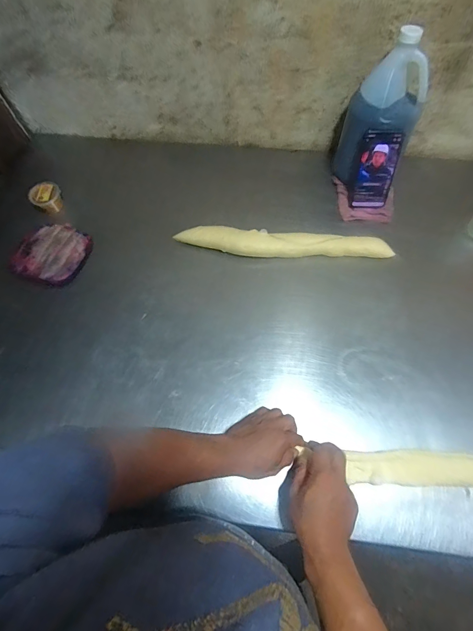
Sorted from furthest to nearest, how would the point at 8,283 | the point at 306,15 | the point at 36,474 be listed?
the point at 8,283 > the point at 306,15 > the point at 36,474

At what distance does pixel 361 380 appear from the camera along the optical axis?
0.624 metres

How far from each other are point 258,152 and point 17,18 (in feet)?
1.930

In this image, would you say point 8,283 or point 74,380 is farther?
point 8,283

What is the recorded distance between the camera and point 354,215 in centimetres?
78.3

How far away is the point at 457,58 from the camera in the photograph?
2.182 ft

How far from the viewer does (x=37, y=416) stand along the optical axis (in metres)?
0.615

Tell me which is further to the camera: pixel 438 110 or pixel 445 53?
pixel 438 110

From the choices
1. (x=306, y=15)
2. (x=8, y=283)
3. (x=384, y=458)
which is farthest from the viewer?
(x=8, y=283)

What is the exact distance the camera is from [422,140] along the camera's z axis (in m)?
0.834

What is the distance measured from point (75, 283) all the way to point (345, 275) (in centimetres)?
60.1

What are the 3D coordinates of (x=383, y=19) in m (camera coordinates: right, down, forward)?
(0.279, -0.561, 0.626)

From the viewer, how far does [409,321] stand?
2.178ft

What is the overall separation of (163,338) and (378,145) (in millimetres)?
593

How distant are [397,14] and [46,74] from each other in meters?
0.767

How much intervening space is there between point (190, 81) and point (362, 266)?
574 mm

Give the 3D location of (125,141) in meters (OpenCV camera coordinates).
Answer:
(-0.299, -0.466, 0.888)

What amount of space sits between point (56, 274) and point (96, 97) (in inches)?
17.89

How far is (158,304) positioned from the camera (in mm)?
716

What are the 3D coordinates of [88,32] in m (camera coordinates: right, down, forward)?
(-0.308, -0.589, 0.689)

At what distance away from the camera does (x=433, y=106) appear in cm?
75.2

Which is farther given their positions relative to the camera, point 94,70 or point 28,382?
point 94,70

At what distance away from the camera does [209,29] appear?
0.662 m
